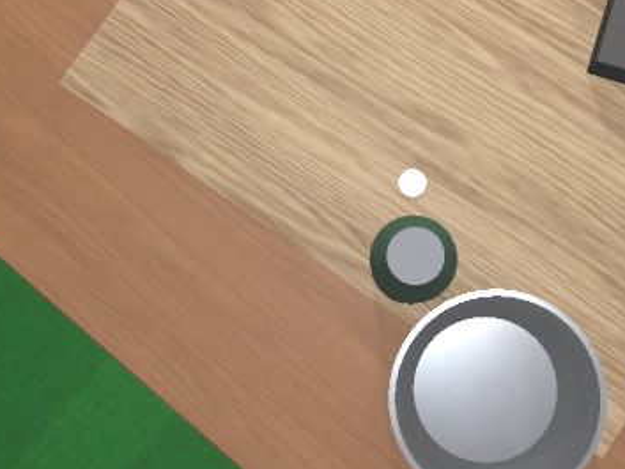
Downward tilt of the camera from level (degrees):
84
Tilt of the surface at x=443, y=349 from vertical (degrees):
90
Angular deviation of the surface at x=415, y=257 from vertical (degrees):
90
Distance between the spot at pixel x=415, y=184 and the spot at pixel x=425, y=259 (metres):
0.122
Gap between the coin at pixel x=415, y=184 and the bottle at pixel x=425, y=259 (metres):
0.019
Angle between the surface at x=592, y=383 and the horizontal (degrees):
85
